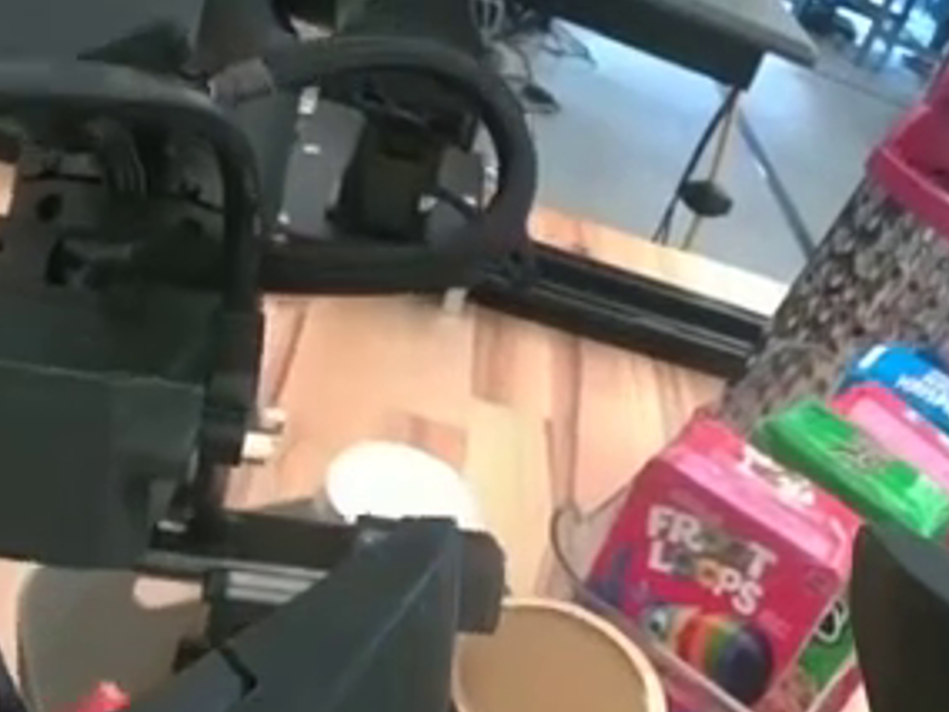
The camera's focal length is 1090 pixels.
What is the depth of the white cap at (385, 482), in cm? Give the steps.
Physical size ≈ 4.1 cm
Edge pixels: (325, 479), (465, 486)
Apparent size = √((465 - 325)² + (486 - 479)²) = 140 px
Depth = focal length · physical size / apparent size = 1090 · 4.1 / 140 = 31.9 cm
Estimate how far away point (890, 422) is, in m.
0.423
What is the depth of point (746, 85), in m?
1.006
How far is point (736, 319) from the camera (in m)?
0.729
